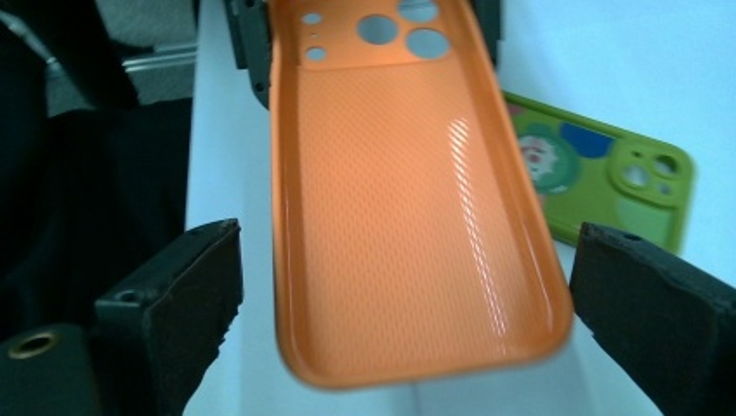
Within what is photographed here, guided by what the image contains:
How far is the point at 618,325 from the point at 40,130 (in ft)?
1.068

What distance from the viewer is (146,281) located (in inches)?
2.56

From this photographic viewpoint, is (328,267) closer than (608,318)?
No

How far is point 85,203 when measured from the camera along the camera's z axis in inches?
10.39

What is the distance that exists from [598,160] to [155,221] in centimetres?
28.4

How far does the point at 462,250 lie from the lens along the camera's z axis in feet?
0.388

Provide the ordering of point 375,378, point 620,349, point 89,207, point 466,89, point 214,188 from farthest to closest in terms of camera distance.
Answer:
1. point 89,207
2. point 214,188
3. point 466,89
4. point 375,378
5. point 620,349

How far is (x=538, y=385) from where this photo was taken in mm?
167

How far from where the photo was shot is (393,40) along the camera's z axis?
151 millimetres

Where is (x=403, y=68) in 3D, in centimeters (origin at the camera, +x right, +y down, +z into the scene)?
(1.4, -5.4, 14.6)

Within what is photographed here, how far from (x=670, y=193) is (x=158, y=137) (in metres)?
0.335

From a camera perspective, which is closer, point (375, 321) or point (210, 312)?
point (210, 312)

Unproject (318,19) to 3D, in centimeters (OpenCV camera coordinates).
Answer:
(-2.0, -7.7, 15.4)

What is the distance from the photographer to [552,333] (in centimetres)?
9.1

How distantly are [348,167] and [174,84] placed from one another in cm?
93.0

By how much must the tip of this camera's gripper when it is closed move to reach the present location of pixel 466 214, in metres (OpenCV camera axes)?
(0.023, -0.005, 0.011)

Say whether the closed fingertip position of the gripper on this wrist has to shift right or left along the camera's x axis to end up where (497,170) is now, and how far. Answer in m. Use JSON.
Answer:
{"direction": "right", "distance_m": 0.035}

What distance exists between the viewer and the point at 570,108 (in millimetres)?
230

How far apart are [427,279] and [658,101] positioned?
8.52 inches

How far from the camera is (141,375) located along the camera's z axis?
60 mm

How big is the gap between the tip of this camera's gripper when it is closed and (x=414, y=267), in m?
0.014

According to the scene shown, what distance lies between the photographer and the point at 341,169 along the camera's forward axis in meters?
0.129

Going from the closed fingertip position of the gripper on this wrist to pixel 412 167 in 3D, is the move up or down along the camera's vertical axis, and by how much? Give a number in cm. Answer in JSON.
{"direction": "up", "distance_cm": 2.0}

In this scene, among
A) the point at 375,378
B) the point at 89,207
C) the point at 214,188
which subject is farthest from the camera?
the point at 89,207

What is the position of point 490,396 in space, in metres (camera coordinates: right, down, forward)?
(0.054, 0.084, 0.166)

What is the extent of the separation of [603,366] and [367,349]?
12.8 cm

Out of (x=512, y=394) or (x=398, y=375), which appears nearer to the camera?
(x=398, y=375)
